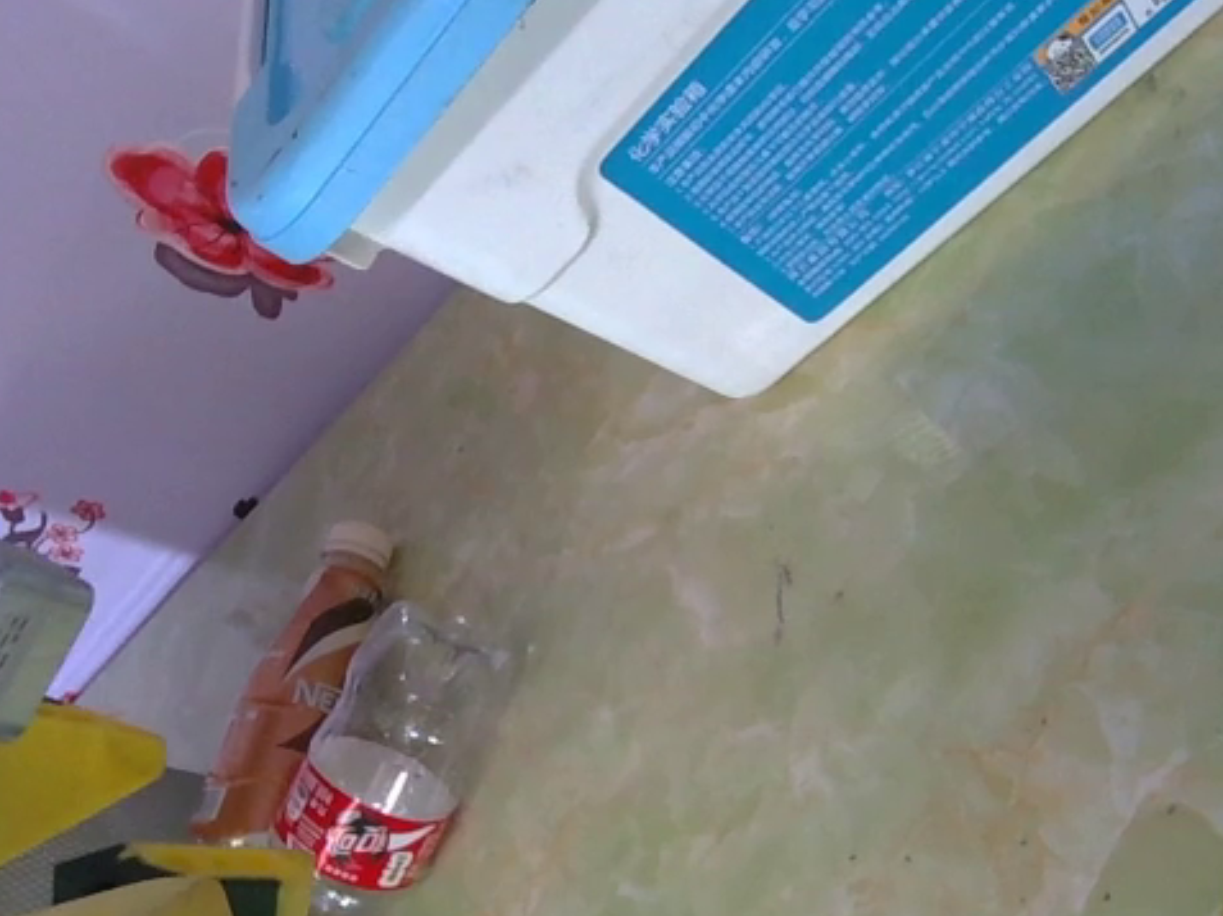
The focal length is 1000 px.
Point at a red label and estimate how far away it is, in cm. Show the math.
Pixel: (360, 848)
Edges: (283, 806), (427, 862)
Size in pixels = sqrt((427 - 283)**2 + (862 - 806)**2) = 155 px
True size ~ 5.8 cm
Depth = focal length * true size / size in pixels = 1000 * 5.8 / 155 = 37.4 cm
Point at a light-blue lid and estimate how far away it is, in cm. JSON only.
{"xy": [388, 1], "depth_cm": 21.4}
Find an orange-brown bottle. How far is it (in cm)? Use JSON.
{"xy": [298, 681], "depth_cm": 44.9}
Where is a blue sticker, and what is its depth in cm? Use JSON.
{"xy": [919, 39], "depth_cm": 25.9}
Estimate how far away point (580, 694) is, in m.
0.381
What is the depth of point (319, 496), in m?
0.607
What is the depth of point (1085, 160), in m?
0.301
